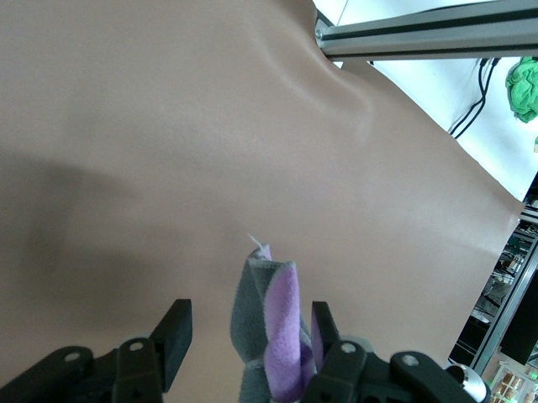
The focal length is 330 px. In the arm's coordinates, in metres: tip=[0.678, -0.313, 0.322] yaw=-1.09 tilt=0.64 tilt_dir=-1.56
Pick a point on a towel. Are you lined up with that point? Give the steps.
Towel: pixel (274, 322)
Where the gripper would land, going straight down: (122, 182)
Offset right in the picture ≈ 0.015 m
Offset up in the picture ≈ -0.006 m
Picture right, in the arm's axes = (cos(yaw), sin(yaw)) = (cos(-1.09), sin(-1.09)) = (0.462, -0.887)
Picture up, in the arm's axes = (-sin(yaw), cos(yaw)) = (0.887, 0.462)
Move = offset right × picture right + offset up × picture up = 0.015 × (0.462, -0.887) + (-0.006) × (0.887, 0.462) = (0.002, -0.016) m
Target = tip + move = (0.678, -0.313) + (0.002, -0.016) = (0.680, -0.329) m
Distance to move = √(0.002² + (-0.016)²) = 0.016 m
Lined up (within 0.02 m)? 0.016 < 0.02, so yes
